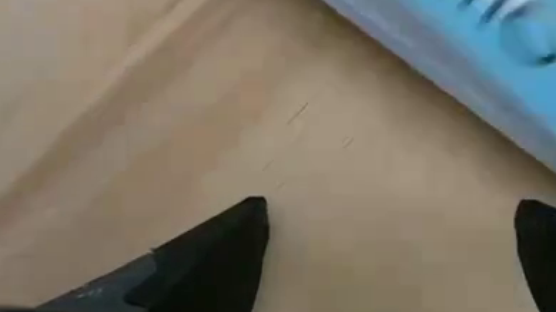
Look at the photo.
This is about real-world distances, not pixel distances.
- Euclidean distance pixel (302, 46) to pixel (166, 127): 4 centimeters
- pixel (193, 54) distance to camera: 14 centimeters
- viewer distance to pixel (81, 241): 13 centimeters
- Distance (pixel (213, 144), pixel (147, 128)): 2 centimeters
